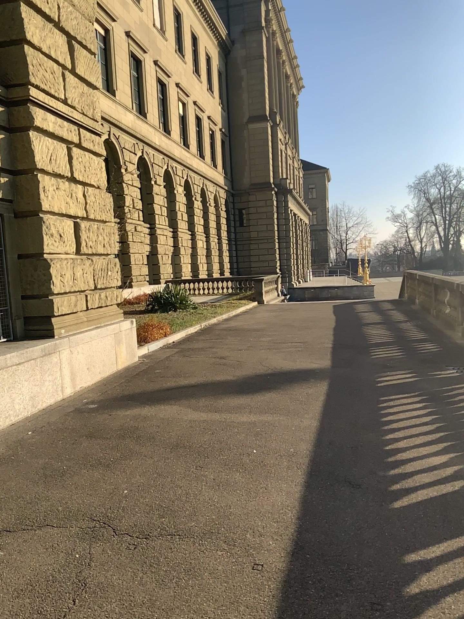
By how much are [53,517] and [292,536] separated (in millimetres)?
1522

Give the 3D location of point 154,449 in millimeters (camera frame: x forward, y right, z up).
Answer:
(4340, -646, -1244)

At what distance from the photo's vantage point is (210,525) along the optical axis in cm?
316

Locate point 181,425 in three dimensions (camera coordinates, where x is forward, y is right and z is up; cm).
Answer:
(497, -48, -119)

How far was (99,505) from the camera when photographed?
134 inches

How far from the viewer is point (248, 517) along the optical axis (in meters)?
3.24

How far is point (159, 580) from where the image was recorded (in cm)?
258

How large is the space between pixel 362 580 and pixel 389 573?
0.56 ft

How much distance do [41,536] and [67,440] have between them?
1788 millimetres

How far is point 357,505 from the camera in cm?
339

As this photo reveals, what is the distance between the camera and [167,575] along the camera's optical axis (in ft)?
8.61

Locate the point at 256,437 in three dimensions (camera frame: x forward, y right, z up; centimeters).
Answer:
(466, 23, -123)

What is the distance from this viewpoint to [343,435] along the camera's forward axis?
15.5ft

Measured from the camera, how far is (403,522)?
3.18 m

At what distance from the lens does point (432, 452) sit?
13.9 ft
